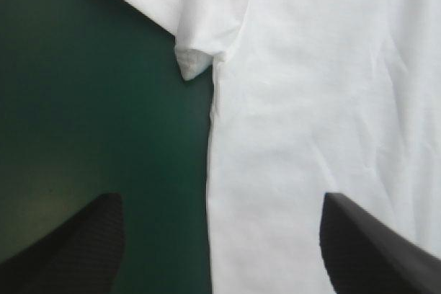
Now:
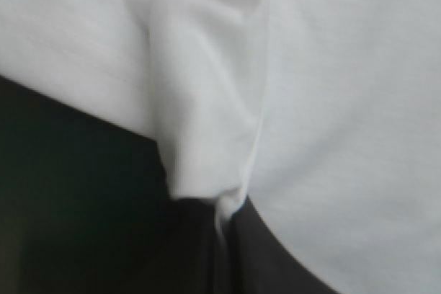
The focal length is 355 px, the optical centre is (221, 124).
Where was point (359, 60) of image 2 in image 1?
[311, 9]
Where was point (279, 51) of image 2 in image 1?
[264, 1]
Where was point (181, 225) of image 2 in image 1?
on the gripper
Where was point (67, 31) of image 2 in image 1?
out of view
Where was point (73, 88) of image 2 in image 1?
[157, 14]
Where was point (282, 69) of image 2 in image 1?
[266, 12]
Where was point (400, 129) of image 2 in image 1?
[335, 49]
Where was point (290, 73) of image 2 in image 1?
[270, 14]
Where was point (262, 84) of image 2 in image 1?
[254, 19]
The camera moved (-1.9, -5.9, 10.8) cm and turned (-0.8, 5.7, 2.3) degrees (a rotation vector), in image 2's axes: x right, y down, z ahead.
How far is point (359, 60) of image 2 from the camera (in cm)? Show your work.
In image 1: (311, 9)
Lens distortion: small
Without the rotation = (311, 9) rotated by (0.8, -5.7, -2.3) degrees = (270, 3)
Disparity in x = 270 - 359 = -89 px
Pixels from centre = 270 - 221 = 49 px
Depth = (focal length * move right - pixels from centre * move ahead) / disparity = (355 * (-1.9) - 49 * 10.8) / (-89) = (-674.5 - 529.2) / (-89) = -1203.7 / (-89) = 13.5 cm
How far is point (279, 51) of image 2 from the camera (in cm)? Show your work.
In image 1: (264, 1)
Lens distortion: small
Without the rotation = (264, 1) rotated by (0.8, -5.7, -2.3) degrees = (224, -5)
Disparity in y = -5 - 51 = -56 px
Pixels from centre = -5 - 124 = -129 px
Depth = (focal length * move down - pixels from centre * move ahead) / disparity = (355 * (-5.9) - (-129) * 10.8) / (-56) = (-2094.5 - (-1393.2)) / (-56) = -701.3 / (-56) = 12.5 cm
